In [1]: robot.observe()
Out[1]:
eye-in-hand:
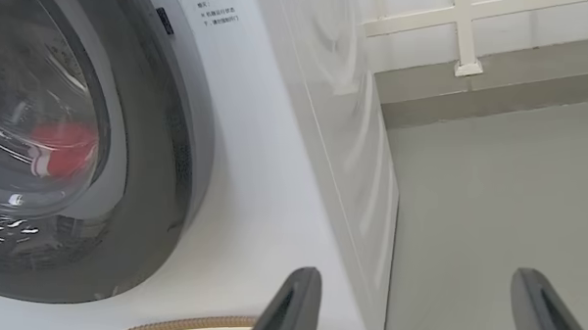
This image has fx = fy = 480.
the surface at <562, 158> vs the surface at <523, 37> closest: The surface at <562, 158>.
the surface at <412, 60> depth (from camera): 146.7 centimeters.
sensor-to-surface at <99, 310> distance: 65.4 centimeters.
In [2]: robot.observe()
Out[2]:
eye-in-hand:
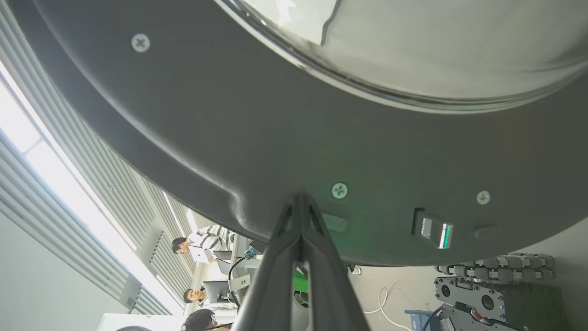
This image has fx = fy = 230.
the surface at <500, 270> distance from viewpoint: 32.8 centimeters.
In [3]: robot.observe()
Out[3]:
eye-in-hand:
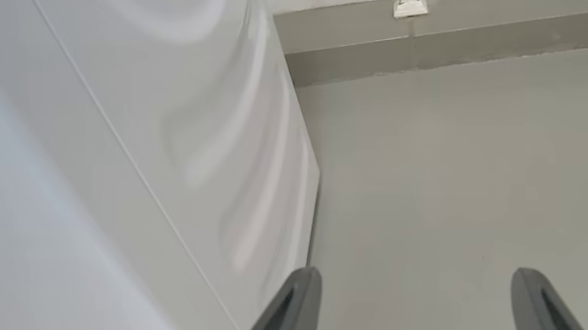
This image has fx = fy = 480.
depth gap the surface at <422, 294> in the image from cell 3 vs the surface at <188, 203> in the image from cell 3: 19.1 centimeters.
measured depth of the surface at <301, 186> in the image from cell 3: 68.8 centimeters.
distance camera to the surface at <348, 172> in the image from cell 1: 61.0 centimeters.
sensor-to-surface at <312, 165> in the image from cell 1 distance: 48.0 centimeters.
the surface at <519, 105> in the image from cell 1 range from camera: 119.5 centimeters.
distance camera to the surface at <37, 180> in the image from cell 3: 26.2 centimeters.
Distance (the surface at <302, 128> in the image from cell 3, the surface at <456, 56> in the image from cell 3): 47.2 centimeters.
